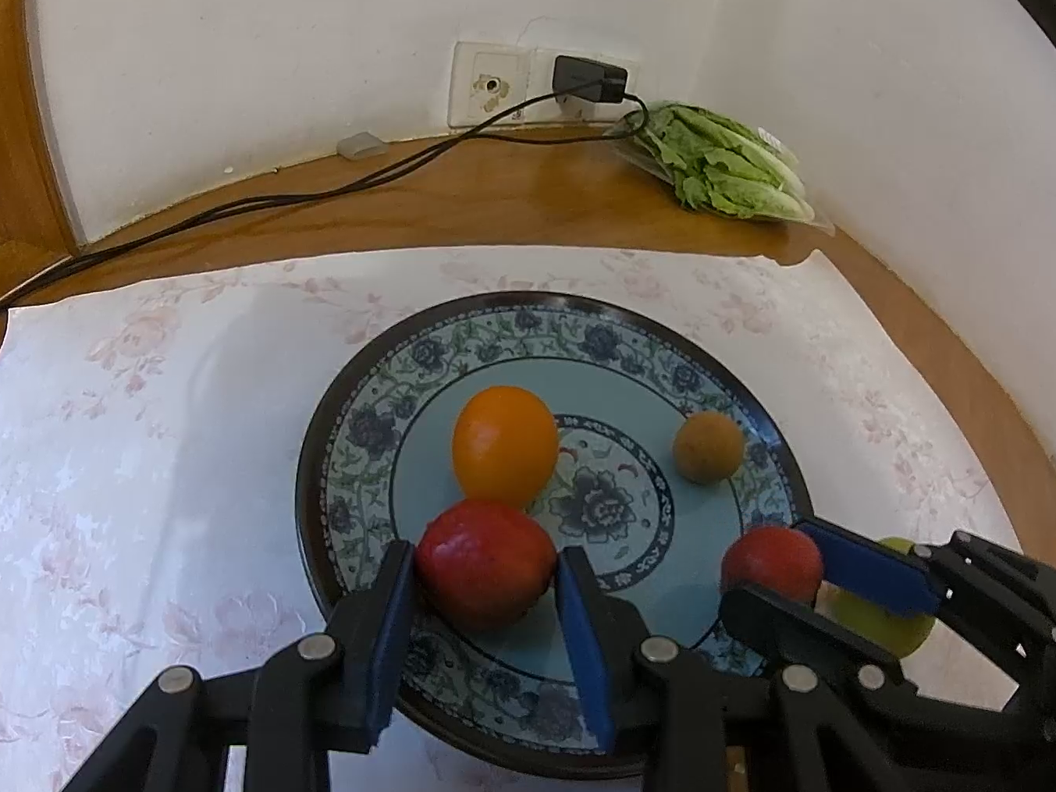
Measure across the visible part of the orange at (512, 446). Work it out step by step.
True span ≈ 3.1 cm
Edges: (453, 434), (557, 456)
Span in pixels = √((557 − 453)² + (456 − 434)²) = 106 px
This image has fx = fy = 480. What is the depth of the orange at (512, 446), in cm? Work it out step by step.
Depth = focal length × true span / span in pixels = 480 × 3.1 / 106 = 14.0 cm
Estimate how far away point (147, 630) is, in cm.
11.0
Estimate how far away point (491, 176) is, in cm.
32.8
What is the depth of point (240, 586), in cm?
12.6
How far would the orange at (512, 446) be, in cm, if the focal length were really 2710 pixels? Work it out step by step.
Depth = focal length × true span / span in pixels = 2710 × 3.1 / 106 = 79.3 cm
